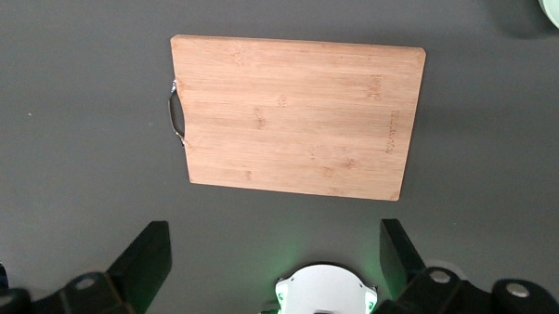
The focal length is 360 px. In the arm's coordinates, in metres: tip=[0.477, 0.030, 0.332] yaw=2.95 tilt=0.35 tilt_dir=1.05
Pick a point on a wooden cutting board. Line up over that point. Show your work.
Wooden cutting board: pixel (296, 117)
Going straight down, the gripper lands at: (319, 51)
Offset right in the picture ≈ -0.033 m
Offset up in the picture ≈ -0.095 m
Picture right, in the arm's axes = (cos(yaw), sin(yaw)) = (cos(2.95), sin(2.95)) = (-0.982, 0.190)
Picture up, in the arm's axes = (-sin(yaw), cos(yaw)) = (-0.190, -0.982)
Move = offset right × picture right + offset up × picture up = -0.033 × (-0.982, 0.190) + (-0.095) × (-0.190, -0.982) = (0.050, 0.087) m
Target = tip + move = (0.477, 0.030) + (0.050, 0.087) = (0.527, 0.117) m
Length of the move = √(0.050² + 0.087²) = 0.100 m
Lined up before moving (within 0.02 m)? 0.100 ≥ 0.02, so no
